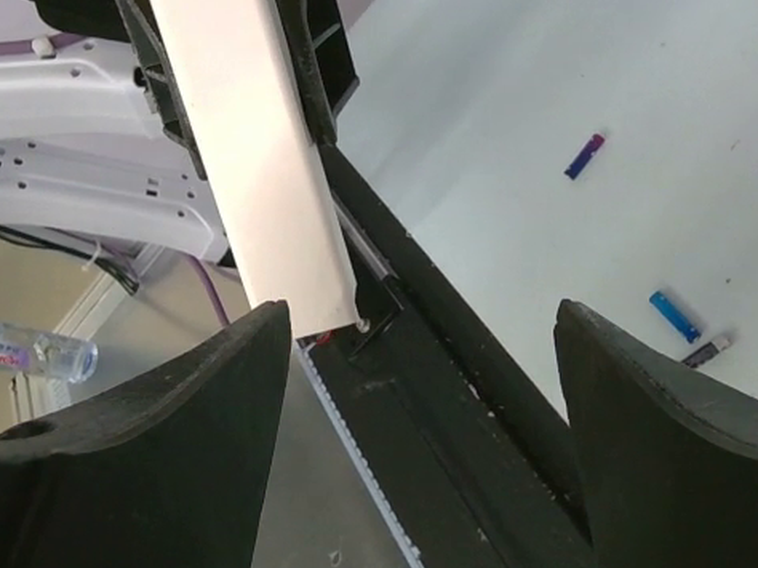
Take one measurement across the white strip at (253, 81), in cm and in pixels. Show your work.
Real span ≈ 2.9 cm
Edge pixels: (185, 104), (291, 69)
Span in pixels = √((291 - 185)² + (104 - 69)²) = 112 px
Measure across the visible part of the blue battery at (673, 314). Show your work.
Real span ≈ 4.3 cm
Edge pixels: (653, 294), (697, 338)
Span in pixels = √((697 - 653)² + (338 - 294)²) = 62 px
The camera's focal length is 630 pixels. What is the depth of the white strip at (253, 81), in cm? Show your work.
Depth = focal length · real span / span in pixels = 630 · 2.9 / 112 = 16.3 cm
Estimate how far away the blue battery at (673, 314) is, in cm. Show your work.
Depth = focal length · real span / span in pixels = 630 · 4.3 / 62 = 43.7 cm
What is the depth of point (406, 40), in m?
0.710
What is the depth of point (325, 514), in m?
0.550
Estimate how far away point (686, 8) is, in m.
0.527
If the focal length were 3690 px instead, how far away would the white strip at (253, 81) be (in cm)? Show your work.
Depth = focal length · real span / span in pixels = 3690 · 2.9 / 112 = 95.5 cm
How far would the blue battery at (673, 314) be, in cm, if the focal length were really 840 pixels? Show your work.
Depth = focal length · real span / span in pixels = 840 · 4.3 / 62 = 58.3 cm
